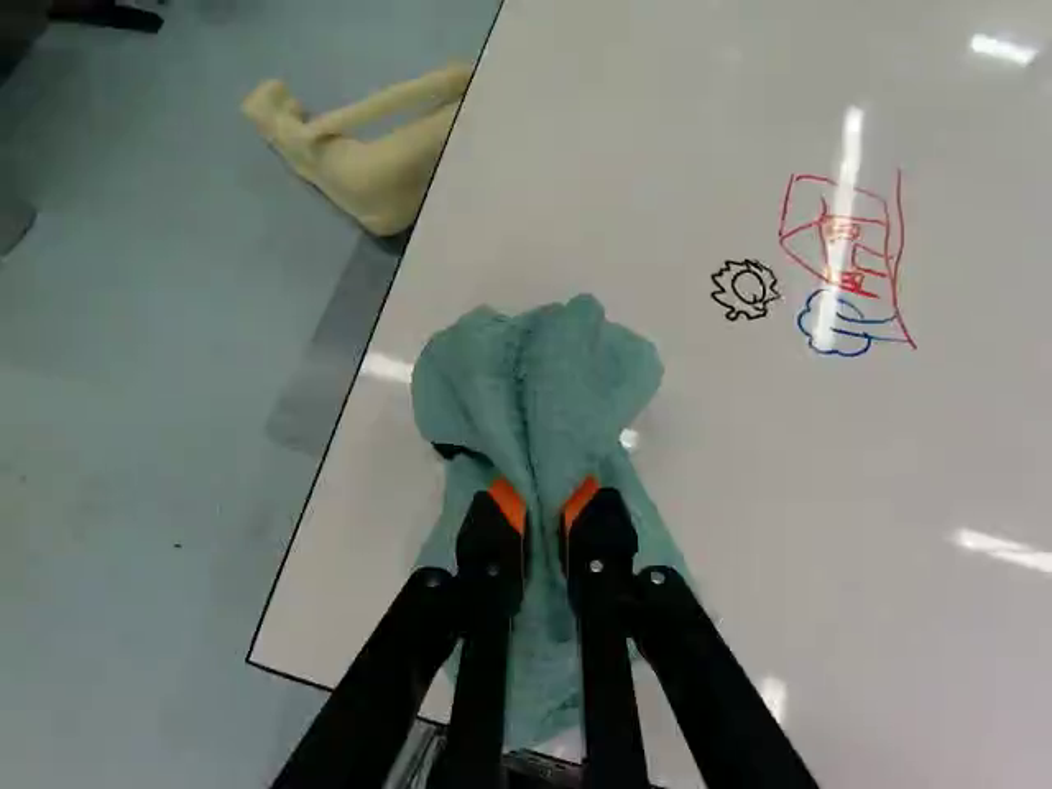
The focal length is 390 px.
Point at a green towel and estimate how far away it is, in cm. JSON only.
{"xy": [535, 390], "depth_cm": 17.1}
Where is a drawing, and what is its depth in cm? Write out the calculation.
Location: (743, 283)
Edge pixels: (715, 290), (776, 290)
Size in the image = 776 - 715 = 61 px
Real size ≈ 4.5 cm
Depth = focal length * real size / size in the image = 390 * 4.5 / 61 = 28.8 cm
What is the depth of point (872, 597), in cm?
22.6
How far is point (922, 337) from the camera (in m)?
0.275
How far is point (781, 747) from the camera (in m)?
0.080
